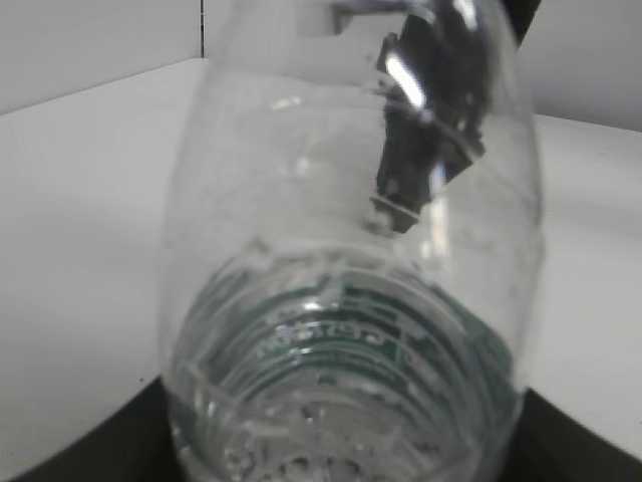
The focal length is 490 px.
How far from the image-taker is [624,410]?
202 millimetres

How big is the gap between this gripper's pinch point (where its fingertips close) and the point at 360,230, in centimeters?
19.7

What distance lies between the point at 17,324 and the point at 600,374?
0.251 m

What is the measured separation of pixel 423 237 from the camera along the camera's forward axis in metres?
0.316

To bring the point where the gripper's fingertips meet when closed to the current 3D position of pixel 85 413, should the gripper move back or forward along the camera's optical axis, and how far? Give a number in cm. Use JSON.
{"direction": "forward", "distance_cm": 5.4}

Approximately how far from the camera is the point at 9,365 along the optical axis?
189 millimetres

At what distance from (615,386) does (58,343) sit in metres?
0.234

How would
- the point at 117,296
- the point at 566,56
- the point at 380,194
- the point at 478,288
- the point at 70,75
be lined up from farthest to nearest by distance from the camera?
the point at 566,56 > the point at 70,75 > the point at 380,194 > the point at 478,288 > the point at 117,296

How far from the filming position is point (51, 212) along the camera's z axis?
29.0 centimetres

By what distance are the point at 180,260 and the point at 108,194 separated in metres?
0.085

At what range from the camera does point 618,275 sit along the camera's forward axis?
11.65 inches

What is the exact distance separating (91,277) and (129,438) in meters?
0.183

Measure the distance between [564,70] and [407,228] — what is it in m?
0.392

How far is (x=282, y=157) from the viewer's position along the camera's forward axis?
398mm

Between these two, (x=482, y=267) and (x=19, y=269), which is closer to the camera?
(x=19, y=269)

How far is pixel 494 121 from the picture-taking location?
1.734 ft

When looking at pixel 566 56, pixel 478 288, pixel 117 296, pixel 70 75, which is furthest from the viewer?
pixel 566 56

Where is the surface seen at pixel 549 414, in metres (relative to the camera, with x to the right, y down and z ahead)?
(0.038, 0.031, 0.083)

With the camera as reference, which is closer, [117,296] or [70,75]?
[117,296]

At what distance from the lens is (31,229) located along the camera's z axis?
27.2cm

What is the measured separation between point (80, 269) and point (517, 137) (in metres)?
0.424

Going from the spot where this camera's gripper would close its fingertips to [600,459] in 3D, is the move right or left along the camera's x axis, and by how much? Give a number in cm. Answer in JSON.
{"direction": "right", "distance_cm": 3.6}

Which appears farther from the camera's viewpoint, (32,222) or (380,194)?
(380,194)

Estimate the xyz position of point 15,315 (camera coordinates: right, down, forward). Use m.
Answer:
(-0.130, 0.039, 0.212)

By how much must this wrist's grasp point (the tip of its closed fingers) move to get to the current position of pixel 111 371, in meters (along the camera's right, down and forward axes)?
(-0.083, 0.021, 0.072)

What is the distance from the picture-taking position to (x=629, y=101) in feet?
1.896

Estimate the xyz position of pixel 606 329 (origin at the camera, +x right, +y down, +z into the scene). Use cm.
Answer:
(14.2, 5.2, 24.9)
